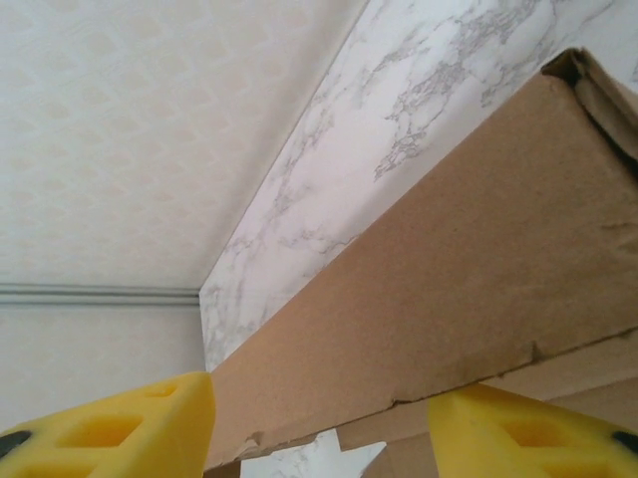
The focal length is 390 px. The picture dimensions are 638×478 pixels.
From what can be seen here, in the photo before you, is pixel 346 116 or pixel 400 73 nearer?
pixel 400 73

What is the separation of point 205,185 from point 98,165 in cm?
14.8

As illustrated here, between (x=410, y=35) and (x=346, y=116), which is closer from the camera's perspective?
(x=410, y=35)

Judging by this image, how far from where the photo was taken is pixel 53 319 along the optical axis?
716 mm

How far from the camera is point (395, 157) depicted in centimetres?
34.2

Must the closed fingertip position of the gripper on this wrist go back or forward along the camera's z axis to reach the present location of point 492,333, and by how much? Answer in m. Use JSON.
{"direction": "back", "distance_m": 0.020}

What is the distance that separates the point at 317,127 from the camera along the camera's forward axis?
0.462 meters

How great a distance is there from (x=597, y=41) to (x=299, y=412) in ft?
0.801

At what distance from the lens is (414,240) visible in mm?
97

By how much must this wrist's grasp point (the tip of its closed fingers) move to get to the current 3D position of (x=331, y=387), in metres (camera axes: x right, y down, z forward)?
(0.003, 0.005, 0.018)

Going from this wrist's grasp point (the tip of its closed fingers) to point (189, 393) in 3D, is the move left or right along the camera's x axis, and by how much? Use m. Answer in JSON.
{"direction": "left", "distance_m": 0.027}

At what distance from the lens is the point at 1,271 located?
2.136ft

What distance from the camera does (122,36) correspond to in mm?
390

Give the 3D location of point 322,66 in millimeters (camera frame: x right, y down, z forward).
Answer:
(4, -212, 470)

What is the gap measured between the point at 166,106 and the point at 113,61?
0.075 m

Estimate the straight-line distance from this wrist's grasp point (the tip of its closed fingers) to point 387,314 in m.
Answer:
0.025

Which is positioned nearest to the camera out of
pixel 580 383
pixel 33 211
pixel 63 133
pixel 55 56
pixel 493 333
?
pixel 493 333

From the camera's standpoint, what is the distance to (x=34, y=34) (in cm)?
36.9

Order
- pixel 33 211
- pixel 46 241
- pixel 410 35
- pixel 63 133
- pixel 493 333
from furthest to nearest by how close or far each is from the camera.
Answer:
pixel 46 241
pixel 33 211
pixel 63 133
pixel 410 35
pixel 493 333

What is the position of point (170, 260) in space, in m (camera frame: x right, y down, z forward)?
(-0.284, 0.035, 0.753)

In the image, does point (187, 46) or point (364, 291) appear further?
point (187, 46)

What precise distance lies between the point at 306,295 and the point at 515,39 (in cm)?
23.1

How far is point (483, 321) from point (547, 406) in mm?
19

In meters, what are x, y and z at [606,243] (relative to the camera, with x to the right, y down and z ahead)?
(0.045, 0.000, 0.061)

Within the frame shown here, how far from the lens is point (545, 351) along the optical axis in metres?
0.065

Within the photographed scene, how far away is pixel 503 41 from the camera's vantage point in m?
0.261

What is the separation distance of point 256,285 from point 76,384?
0.395 metres
